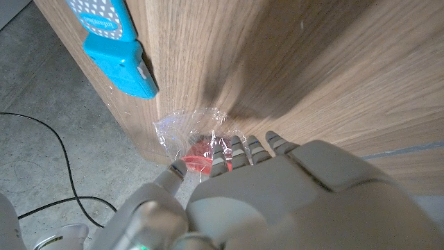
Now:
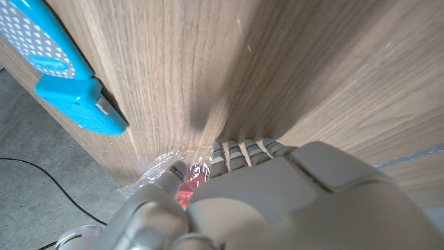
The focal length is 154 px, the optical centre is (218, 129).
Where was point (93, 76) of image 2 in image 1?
[136, 39]
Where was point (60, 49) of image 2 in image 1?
[113, 9]
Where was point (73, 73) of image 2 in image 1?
[120, 34]
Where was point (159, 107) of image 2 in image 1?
[194, 76]
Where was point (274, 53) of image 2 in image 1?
[325, 31]
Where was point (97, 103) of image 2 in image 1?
[138, 66]
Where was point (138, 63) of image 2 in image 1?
[184, 30]
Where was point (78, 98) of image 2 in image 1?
[123, 60]
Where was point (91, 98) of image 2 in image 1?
[135, 62]
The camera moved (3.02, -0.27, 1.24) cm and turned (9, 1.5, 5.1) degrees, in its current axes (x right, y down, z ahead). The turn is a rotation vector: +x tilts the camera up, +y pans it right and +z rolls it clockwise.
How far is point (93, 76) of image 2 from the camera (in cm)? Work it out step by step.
Same point in image 1: (136, 39)
Lens distortion: small, but non-square pixels can throw off triangulation
Depth ≈ 15.6 cm
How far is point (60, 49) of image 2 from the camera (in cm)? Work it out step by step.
Same point in image 1: (113, 9)
Lens distortion: small, but non-square pixels can throw off triangulation
Depth ≈ 12.2 cm
